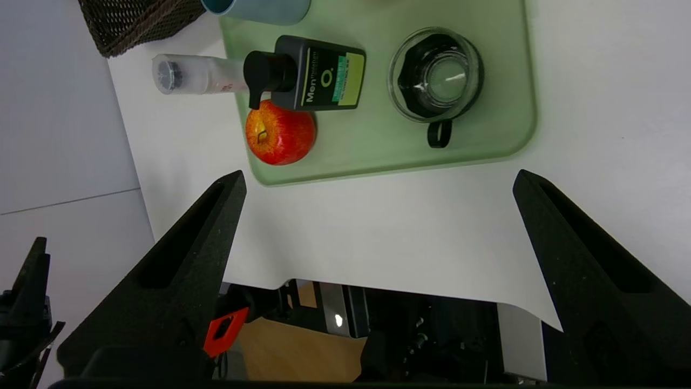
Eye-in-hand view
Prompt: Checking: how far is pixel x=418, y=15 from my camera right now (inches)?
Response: About 13.3 in.

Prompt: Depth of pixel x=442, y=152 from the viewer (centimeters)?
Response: About 34.8 cm.

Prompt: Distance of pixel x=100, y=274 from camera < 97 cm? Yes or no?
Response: Yes.

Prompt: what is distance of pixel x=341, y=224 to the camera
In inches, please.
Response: About 17.3 in.

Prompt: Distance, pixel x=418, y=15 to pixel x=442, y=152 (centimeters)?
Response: About 13.3 cm.

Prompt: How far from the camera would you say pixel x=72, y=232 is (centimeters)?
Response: About 68.6 cm.

